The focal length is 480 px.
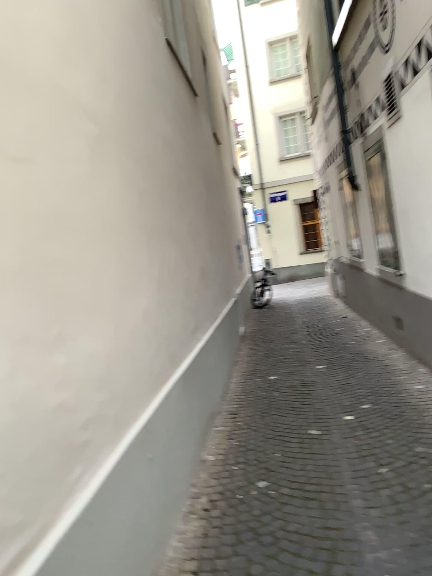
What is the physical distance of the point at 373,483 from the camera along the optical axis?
9.41 ft

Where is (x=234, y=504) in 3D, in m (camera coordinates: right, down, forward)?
(0.10, 1.27, 2.81)

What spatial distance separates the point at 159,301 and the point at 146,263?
0.33 m

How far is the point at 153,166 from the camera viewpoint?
325 cm

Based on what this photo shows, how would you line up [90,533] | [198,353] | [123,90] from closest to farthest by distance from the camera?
[90,533] < [123,90] < [198,353]

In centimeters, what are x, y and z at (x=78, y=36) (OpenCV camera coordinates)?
(-63, -115, 220)

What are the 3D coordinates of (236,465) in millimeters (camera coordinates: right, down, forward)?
(133, 1234, 3301)

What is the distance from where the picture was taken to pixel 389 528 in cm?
243

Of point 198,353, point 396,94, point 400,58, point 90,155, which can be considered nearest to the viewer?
point 90,155

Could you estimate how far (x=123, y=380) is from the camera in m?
2.25

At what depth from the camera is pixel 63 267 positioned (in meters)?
1.79

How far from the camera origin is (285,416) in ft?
13.7

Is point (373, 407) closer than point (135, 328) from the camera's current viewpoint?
No

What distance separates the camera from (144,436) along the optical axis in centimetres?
235

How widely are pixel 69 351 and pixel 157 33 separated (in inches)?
138

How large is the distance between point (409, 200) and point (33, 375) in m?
4.21

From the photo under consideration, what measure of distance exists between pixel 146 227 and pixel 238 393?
2523 millimetres

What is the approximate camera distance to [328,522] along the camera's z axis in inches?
100

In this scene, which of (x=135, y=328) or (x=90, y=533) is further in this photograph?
(x=135, y=328)

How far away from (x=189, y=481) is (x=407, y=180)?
3.46m

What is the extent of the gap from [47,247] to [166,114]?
2.60 meters

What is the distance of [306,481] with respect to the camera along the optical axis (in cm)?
300

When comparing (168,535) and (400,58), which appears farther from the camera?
(400,58)
